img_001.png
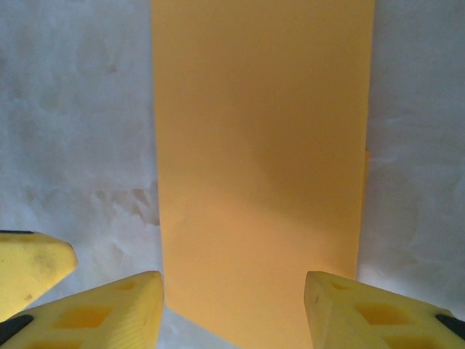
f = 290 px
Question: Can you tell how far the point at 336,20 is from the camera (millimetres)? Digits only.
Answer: 94

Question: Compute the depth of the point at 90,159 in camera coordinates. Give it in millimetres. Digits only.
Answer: 179

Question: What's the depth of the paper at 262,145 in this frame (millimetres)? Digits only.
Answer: 116

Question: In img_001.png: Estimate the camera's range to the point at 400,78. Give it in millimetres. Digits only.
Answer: 88

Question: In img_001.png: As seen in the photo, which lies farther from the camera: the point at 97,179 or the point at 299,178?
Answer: point at 97,179

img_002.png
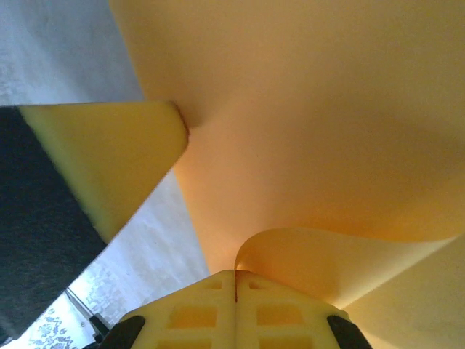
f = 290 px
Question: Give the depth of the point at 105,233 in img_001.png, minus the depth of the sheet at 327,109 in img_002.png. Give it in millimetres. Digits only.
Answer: 122

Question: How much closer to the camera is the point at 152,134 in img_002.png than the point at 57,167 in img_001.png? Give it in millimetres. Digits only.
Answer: 120

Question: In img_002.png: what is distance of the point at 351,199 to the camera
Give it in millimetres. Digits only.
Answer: 68

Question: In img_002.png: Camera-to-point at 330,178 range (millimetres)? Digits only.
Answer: 70

